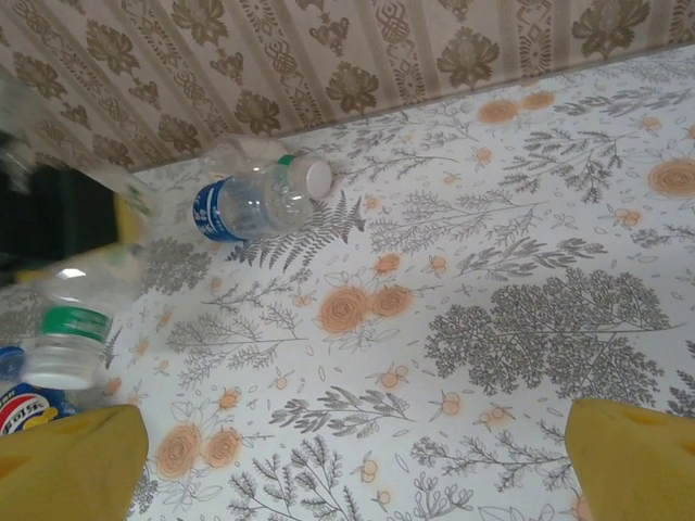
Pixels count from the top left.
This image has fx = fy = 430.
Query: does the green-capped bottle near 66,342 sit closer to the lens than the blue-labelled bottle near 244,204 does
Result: yes
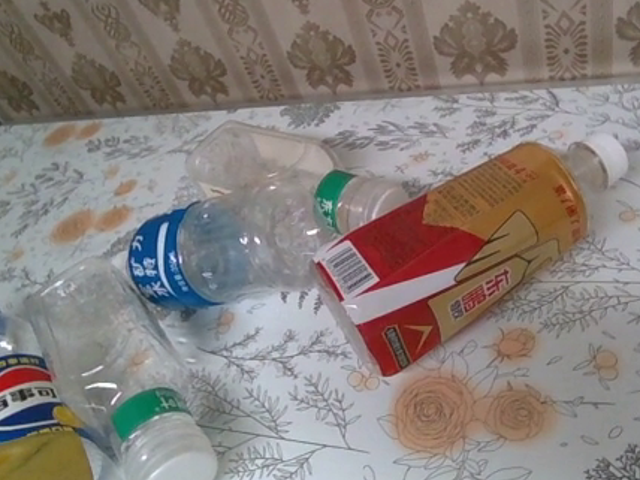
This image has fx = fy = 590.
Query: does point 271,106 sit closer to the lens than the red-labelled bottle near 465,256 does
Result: no
